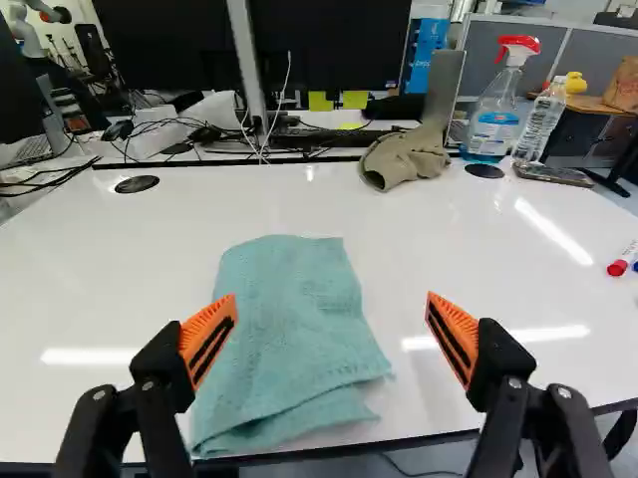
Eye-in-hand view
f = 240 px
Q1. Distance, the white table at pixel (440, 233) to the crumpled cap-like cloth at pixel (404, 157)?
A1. Approximately 0.26 m.

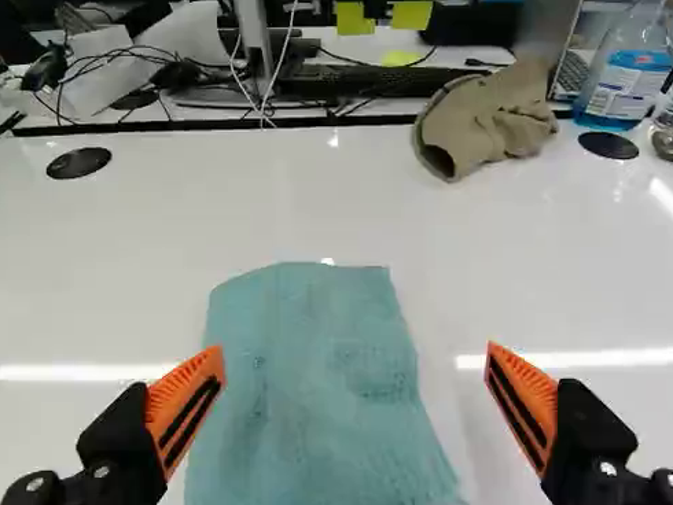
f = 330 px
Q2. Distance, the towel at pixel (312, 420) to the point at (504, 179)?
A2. Approximately 0.40 m.

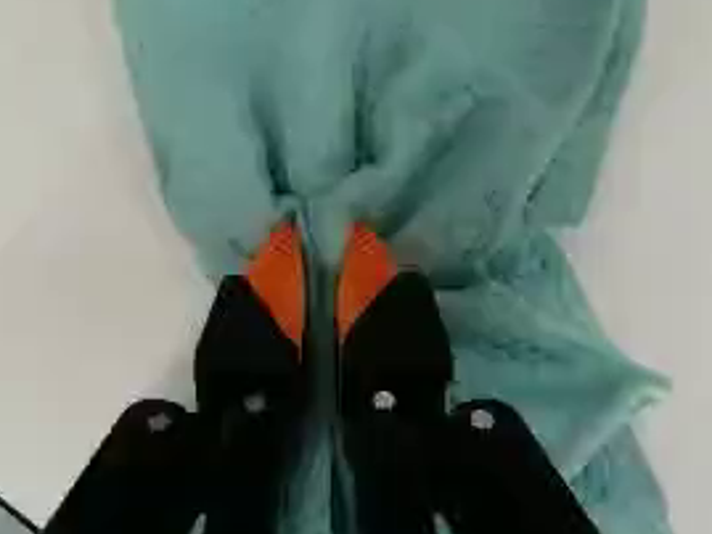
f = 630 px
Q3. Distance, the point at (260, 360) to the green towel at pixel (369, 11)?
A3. Approximately 0.12 m.

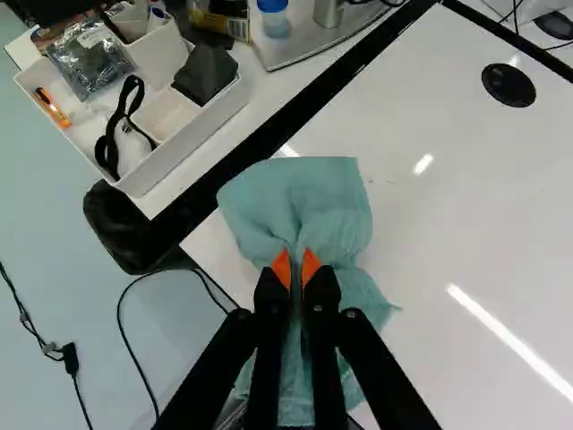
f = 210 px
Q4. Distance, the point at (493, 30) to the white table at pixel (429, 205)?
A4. Approximately 0.38 m.

